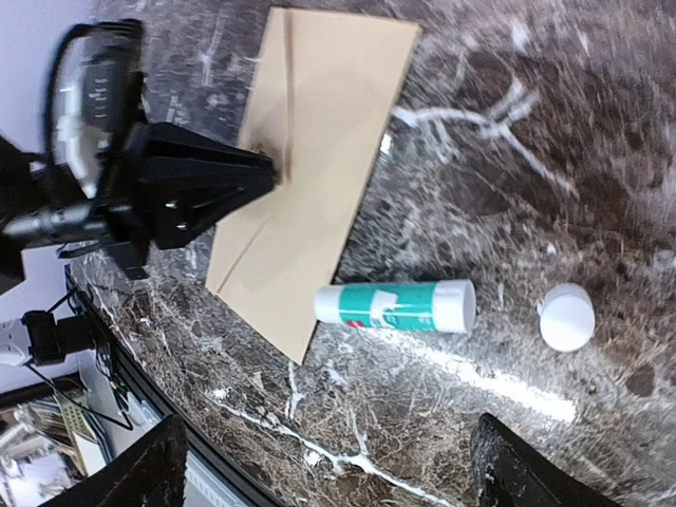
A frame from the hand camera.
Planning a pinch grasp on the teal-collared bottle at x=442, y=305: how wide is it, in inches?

0.8 in or so.

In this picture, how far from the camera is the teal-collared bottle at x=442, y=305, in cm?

About 15.0 cm from the camera.

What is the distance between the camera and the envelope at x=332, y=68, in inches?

About 7.6 in.

